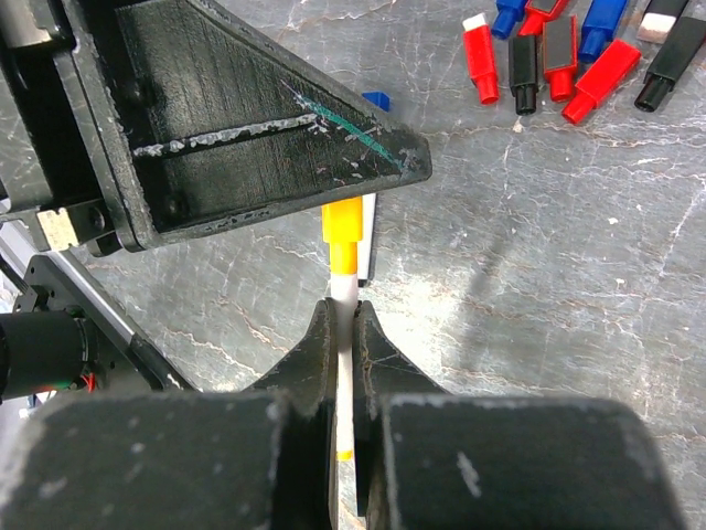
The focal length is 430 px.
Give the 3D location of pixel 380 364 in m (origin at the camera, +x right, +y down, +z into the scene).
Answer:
(0.006, 0.021, 0.090)

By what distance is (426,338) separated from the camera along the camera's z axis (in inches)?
8.71

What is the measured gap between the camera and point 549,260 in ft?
0.64

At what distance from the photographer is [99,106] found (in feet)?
0.32

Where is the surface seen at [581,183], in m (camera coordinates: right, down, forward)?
(0.102, -0.037, 0.190)

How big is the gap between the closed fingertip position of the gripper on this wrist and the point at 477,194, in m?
0.10

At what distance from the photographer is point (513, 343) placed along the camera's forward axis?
0.661 ft

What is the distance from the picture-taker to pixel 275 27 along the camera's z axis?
27.5 centimetres

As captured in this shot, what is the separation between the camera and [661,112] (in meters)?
0.18

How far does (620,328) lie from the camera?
18.2cm

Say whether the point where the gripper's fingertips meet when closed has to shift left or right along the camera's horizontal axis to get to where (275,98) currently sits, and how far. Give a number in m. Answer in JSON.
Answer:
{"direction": "left", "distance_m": 0.019}

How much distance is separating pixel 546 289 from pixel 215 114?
158 millimetres

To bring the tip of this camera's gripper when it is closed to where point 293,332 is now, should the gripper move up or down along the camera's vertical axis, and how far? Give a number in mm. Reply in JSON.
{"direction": "down", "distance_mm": 23}

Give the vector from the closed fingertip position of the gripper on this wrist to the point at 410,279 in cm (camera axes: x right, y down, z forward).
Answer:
(3.2, -1.0, 7.7)

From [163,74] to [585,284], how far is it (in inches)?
7.07

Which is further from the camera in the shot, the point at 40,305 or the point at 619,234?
the point at 40,305

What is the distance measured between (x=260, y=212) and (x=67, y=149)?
0.159ft

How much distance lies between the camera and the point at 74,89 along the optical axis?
98mm

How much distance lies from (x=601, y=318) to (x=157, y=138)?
0.18 m

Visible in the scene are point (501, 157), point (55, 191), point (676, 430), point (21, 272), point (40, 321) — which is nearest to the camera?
point (55, 191)

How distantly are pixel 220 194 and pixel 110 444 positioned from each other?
0.306 feet

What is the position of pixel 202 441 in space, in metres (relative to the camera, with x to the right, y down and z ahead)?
(-0.011, 0.013, 0.032)

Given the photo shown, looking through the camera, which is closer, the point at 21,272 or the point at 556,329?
the point at 556,329

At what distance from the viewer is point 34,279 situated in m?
0.38

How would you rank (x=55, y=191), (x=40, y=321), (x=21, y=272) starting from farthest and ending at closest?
(x=21, y=272) → (x=40, y=321) → (x=55, y=191)

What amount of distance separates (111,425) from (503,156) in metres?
0.21

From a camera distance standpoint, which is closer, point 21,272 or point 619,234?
point 619,234
